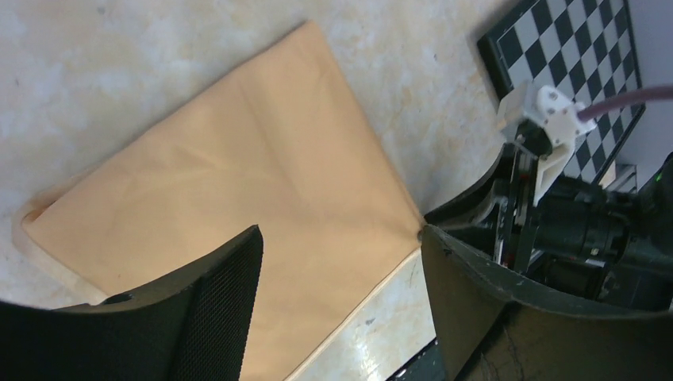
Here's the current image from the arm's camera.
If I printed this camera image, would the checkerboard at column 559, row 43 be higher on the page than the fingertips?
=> Yes.
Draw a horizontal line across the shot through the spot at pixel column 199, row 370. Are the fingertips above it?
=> Yes.
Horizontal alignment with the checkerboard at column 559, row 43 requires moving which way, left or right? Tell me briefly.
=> My answer: right.
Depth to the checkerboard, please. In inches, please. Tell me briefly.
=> 16.9 inches, roughly.
